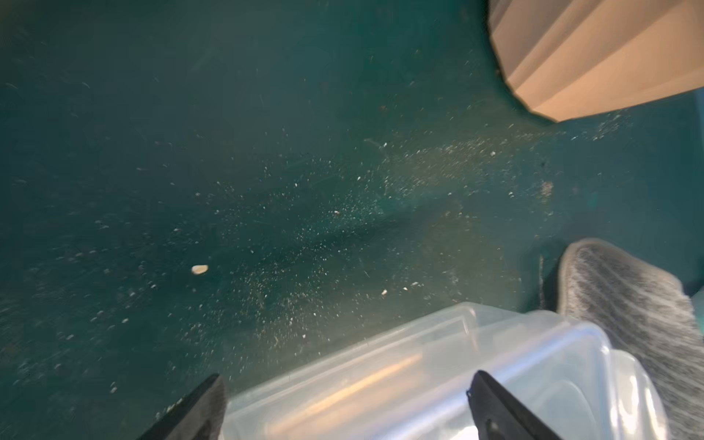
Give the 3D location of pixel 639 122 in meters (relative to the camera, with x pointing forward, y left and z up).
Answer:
(0.277, -0.327, 0.124)

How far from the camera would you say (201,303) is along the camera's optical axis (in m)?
0.151

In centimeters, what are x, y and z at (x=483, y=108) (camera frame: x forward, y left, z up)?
(21.3, -11.8, 10.5)

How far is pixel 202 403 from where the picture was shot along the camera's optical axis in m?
0.077

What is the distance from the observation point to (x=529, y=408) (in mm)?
225

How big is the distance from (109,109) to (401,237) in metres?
0.194

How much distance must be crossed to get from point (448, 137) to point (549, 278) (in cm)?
16.3

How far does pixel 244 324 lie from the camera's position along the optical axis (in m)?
0.158

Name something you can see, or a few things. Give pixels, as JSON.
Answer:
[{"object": "large lunch box", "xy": [419, 380]}]

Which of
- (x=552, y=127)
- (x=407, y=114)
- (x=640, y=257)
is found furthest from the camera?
(x=640, y=257)

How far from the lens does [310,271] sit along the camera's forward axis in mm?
170

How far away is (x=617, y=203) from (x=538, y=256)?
129 mm

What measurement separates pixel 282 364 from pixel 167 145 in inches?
5.74

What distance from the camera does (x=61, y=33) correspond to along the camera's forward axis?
130mm

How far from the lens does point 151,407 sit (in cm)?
14.4

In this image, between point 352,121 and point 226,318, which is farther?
point 352,121

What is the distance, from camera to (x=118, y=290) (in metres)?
0.139

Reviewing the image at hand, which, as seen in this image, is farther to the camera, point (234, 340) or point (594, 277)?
point (594, 277)
